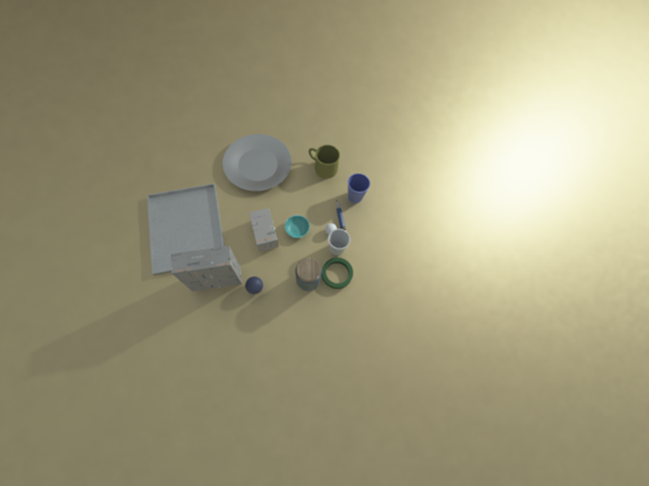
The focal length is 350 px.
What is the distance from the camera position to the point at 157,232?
118.2 cm

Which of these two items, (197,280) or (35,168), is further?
(35,168)

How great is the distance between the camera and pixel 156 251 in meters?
1.157

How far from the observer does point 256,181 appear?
4.199ft

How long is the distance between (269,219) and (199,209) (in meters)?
0.268

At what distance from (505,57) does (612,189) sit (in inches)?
29.39

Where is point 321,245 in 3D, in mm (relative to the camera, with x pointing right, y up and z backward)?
(-10, -7, -1201)

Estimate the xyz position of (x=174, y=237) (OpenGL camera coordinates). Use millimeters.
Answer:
(-505, 18, -1179)

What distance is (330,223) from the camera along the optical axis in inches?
47.03

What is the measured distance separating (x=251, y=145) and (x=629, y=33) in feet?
6.347

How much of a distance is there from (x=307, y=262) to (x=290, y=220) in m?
0.220

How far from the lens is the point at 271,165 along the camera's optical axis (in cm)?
130.9

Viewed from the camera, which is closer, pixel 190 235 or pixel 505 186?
pixel 190 235

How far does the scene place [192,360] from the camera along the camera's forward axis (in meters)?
1.037

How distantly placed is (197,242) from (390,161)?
77.1 centimetres

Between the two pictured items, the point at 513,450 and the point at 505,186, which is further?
the point at 505,186

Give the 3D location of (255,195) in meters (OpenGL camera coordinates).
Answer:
(-0.250, 0.171, -1.261)

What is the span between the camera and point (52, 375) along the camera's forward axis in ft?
3.285

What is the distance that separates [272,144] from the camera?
1335 millimetres

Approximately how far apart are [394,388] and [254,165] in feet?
2.957

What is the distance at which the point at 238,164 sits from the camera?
51.31 inches
